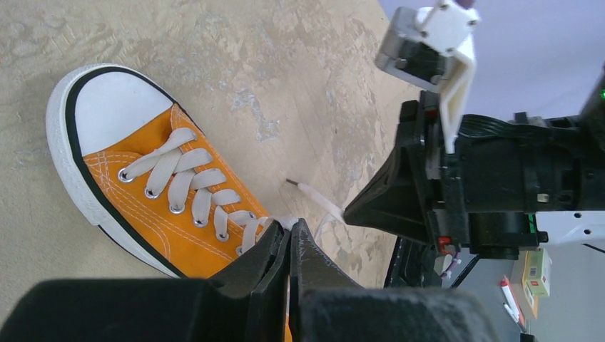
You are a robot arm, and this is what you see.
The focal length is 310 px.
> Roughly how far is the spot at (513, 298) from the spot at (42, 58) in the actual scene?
~84.2 centimeters.
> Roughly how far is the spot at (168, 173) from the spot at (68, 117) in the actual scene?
~5.7 centimeters.
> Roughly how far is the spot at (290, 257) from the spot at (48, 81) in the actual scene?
~20.1 centimeters.
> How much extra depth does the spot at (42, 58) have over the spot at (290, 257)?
~9.4 centimeters.
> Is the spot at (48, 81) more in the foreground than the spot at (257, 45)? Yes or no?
Yes.
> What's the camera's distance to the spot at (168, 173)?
~18.5 centimeters.
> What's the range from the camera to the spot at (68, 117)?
~16.2 centimeters.
